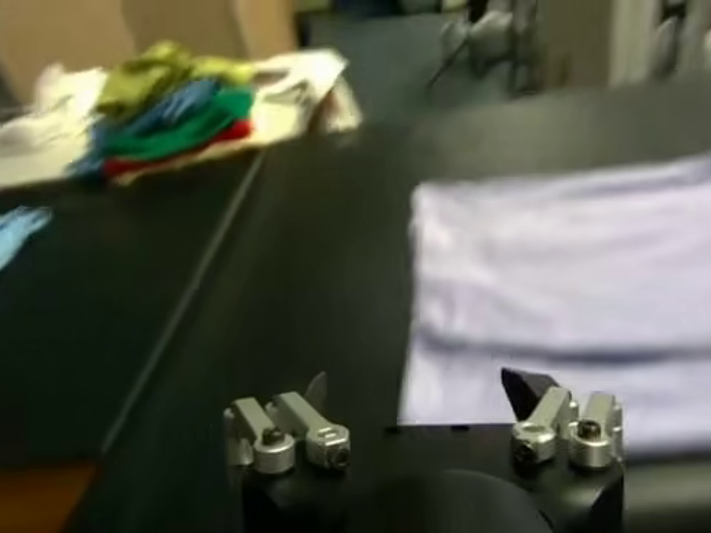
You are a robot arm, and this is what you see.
The spot at (142, 500) has a depth from the camera of 28.9 cm.
The distance from the spot at (34, 184) to the spot at (222, 147) is 31.6 cm.
Comparing the spot at (34, 184) with the spot at (99, 393), the nearer to the camera is the spot at (99, 393).
